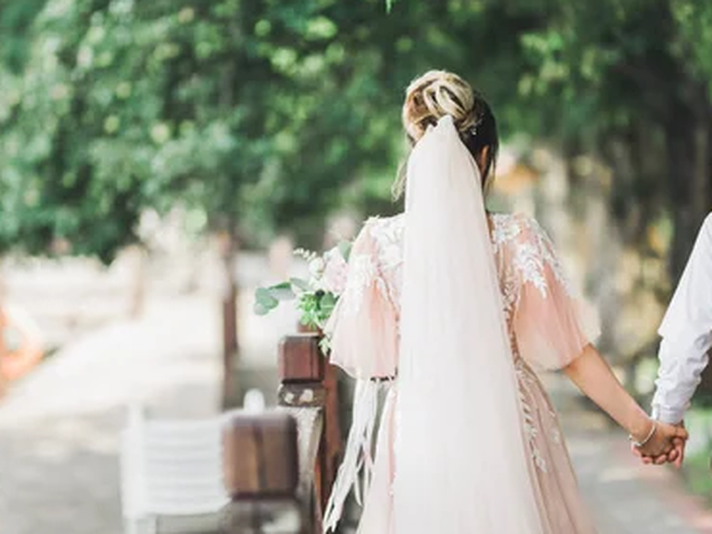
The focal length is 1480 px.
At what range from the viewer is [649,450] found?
177 inches

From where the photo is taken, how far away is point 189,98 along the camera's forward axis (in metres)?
13.8

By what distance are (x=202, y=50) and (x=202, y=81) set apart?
15.4 inches

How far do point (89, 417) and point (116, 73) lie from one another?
638 centimetres

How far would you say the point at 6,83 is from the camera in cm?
1528

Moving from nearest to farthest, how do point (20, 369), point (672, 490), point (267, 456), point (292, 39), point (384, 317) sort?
point (267, 456) → point (384, 317) → point (672, 490) → point (292, 39) → point (20, 369)

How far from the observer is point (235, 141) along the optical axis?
13.3m

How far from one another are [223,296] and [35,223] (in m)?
4.12

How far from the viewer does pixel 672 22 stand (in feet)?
45.7

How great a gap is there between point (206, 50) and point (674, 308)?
9737 mm

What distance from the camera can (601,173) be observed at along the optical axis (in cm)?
2192

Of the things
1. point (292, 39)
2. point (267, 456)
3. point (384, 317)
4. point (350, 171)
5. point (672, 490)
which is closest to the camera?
point (267, 456)

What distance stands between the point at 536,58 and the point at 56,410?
838cm

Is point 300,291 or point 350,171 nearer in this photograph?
point 300,291

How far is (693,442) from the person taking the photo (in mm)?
12683

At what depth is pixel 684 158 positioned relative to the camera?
16649 mm

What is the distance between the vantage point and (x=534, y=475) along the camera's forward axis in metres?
4.28

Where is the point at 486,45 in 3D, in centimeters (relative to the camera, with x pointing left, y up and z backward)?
(-136, 230, -1534)

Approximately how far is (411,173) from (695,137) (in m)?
11.4

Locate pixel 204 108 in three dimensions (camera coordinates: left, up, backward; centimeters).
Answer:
(141, 147, -1377)

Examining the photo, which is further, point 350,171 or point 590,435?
point 350,171

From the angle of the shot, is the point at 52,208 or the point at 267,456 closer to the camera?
the point at 267,456

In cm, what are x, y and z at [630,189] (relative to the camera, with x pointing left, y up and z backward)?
(-372, 105, -1994)
